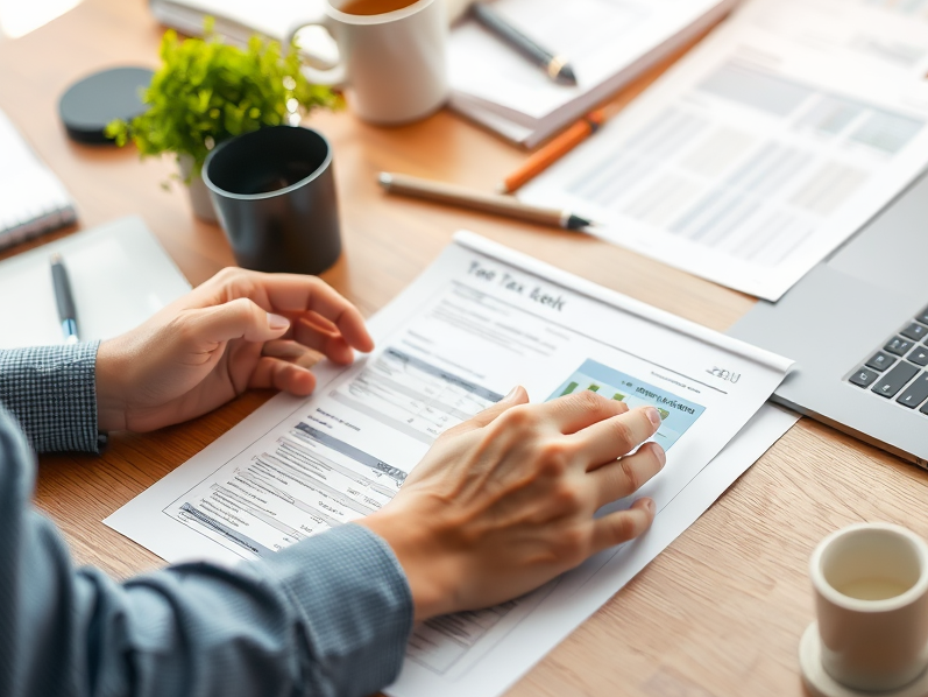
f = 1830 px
**Question:** 400 mm wide hole, the printed form on desk near (x=438, y=391) pass or not
**Answer:** Yes.

**Question:** Q: distance between the printed form on desk near (x=438, y=391) and the white ceramic mug near (x=873, y=605)? Reply in plain English.
**Answer:** Approximately 254 mm.

**Question:** So how long's the printed form on desk near (x=438, y=391)? Reply in plain English.
**Answer:** 322 mm or so.

**Question:** Which lies at the greater depth: the shirt cuff near (x=345, y=614) or the notepad near (x=28, y=290)? Reply in plain English.
**Answer:** Farther: the notepad

**Question:** Report the depth value at the printed form on desk near (x=438, y=391). Reply in plain English.
**Answer:** About 872 mm from the camera.

**Question:** Give me the range from the camera to the white ceramic mug near (x=873, y=605). Reply in plain English.
**Answer:** The depth is 691 mm.

